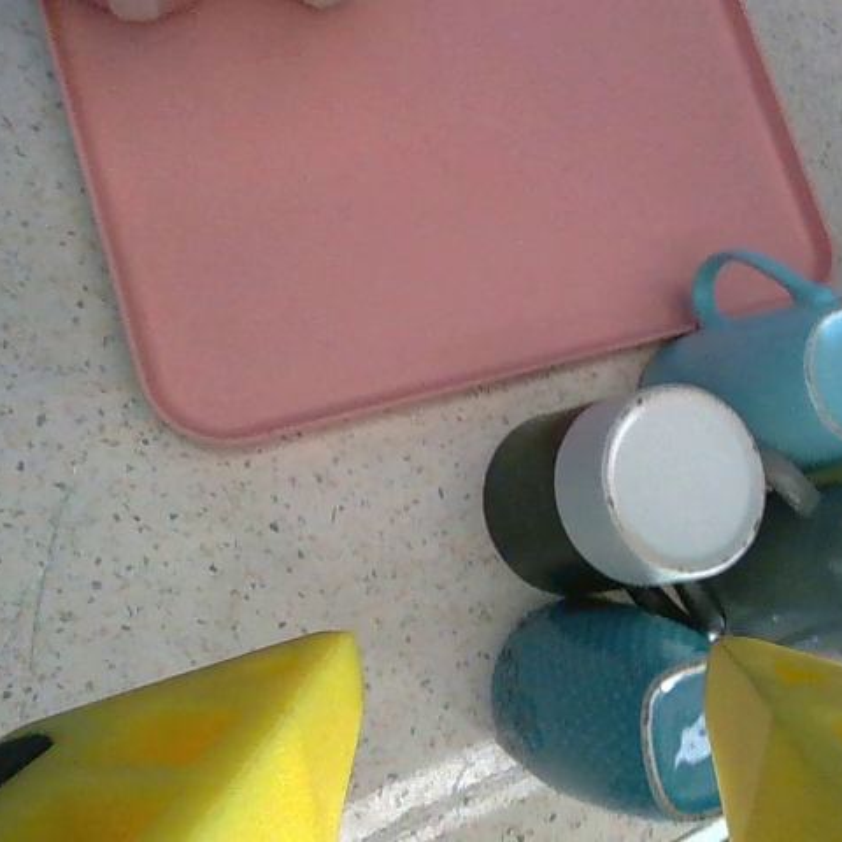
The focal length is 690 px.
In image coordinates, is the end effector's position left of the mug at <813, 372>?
yes
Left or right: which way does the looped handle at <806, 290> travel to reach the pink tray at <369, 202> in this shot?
left
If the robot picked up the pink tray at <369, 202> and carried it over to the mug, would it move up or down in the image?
down
